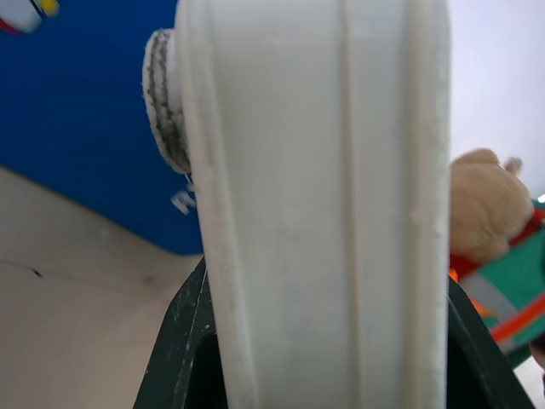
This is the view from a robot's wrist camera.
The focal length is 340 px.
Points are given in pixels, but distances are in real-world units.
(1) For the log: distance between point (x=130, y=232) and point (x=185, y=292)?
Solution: ~10.3 in
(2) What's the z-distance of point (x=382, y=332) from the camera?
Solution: ~2.3 in
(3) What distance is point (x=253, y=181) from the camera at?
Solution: ~2.3 in
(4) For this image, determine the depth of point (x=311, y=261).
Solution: ~2.3 in
